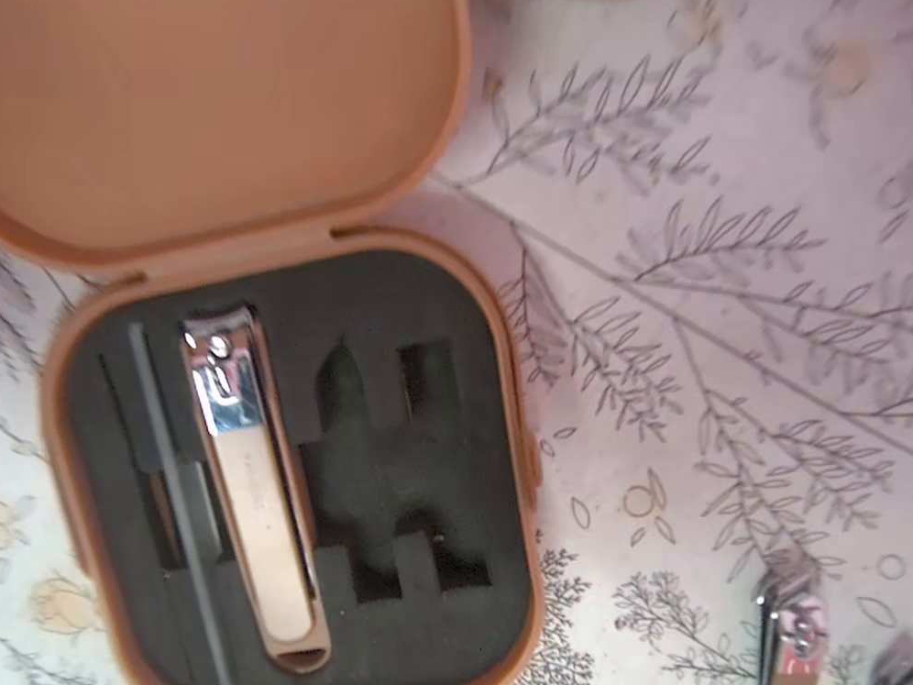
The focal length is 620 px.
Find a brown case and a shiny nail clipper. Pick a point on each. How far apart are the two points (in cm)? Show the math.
Brown case: at (162, 60), depth: about 11.9 cm
Shiny nail clipper: at (254, 465), depth: about 14.3 cm
Offset in the image plane: about 7.6 cm
Depth offset = 14.3 - 11.9 = 2.4 cm
Distance = sqrt(offset in the image plane^2 + depth offset^2) = sqrt(7.6^2 + 2.4^2) = 8.0 cm
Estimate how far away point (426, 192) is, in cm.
14.3
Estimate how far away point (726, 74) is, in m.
0.132
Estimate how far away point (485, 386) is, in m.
0.138
